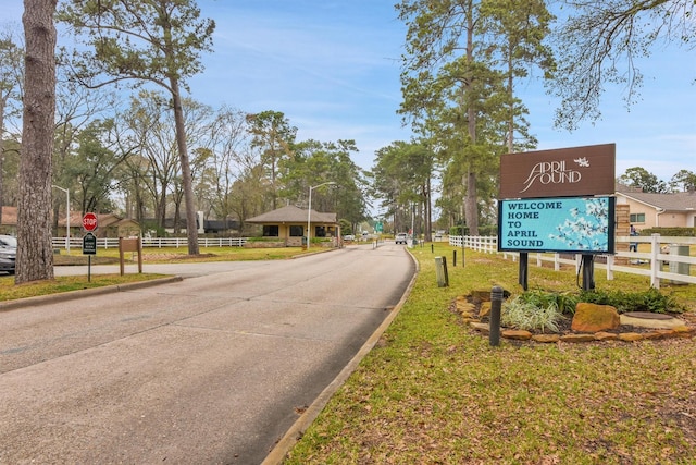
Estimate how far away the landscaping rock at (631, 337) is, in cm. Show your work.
Opposite edges: (618, 337), (643, 337)
True span ≈ 35.0 cm
Span in the image = 643 − 618 = 25 px
Focal length ≈ 390 px
Distance = focal length × true span ÷ span in the image = 390 × 35.0 ÷ 25 = 546.0 cm
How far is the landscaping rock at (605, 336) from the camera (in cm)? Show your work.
Opposite edges: (593, 336), (617, 336)
True span ≈ 32.6 cm
Span in the image = 617 − 593 = 24 px
Distance = focal length × true span ÷ span in the image = 390 × 32.6 ÷ 24 = 529.8 cm
